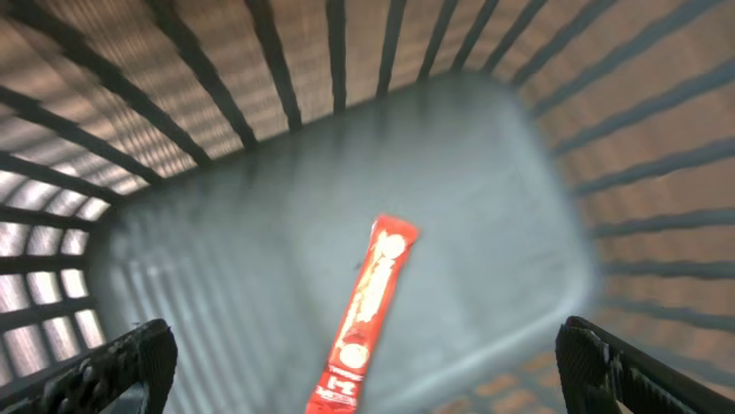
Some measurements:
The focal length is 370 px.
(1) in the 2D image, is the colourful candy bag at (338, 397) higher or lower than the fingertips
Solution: lower
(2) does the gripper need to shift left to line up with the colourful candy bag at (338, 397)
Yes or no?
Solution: yes
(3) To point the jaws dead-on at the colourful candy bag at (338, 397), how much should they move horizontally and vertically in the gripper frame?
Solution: left by 2.2 cm, down by 17.2 cm
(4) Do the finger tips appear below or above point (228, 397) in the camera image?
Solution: above
